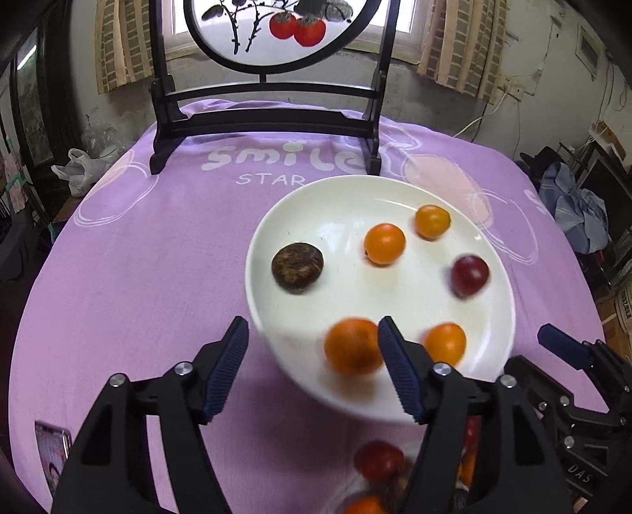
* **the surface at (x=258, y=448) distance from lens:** 13.1 cm
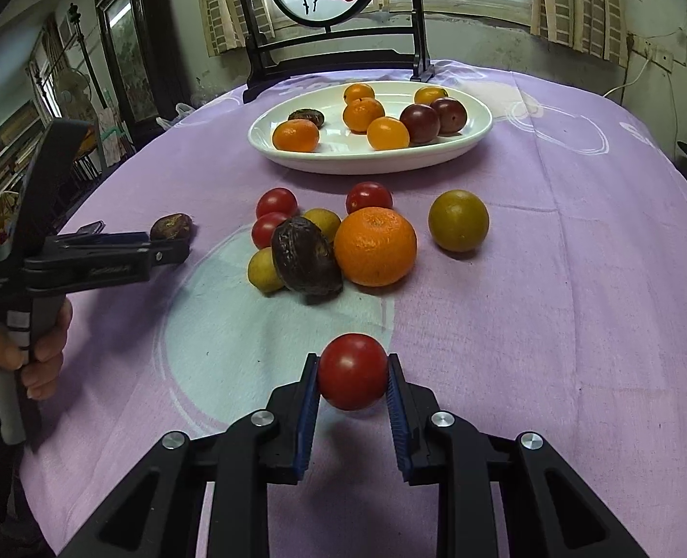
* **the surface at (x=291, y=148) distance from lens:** 25.2 cm
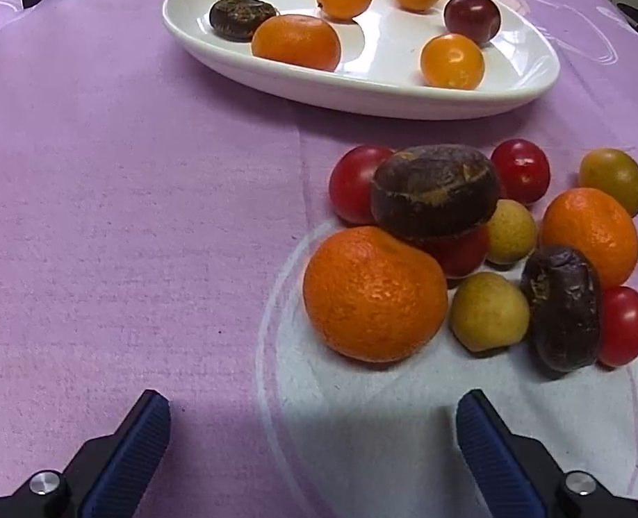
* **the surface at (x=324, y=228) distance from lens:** 16.6 cm
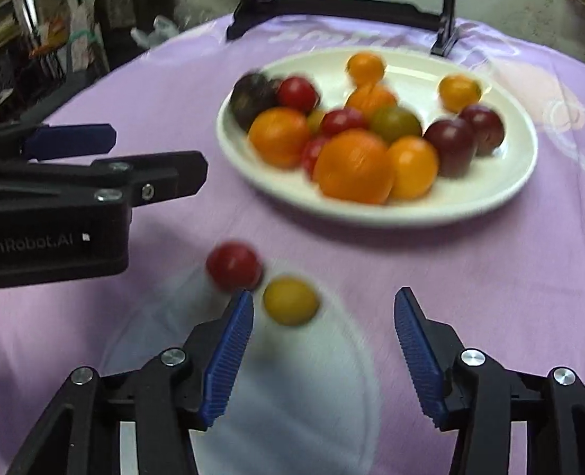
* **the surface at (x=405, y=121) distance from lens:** 19.9 cm
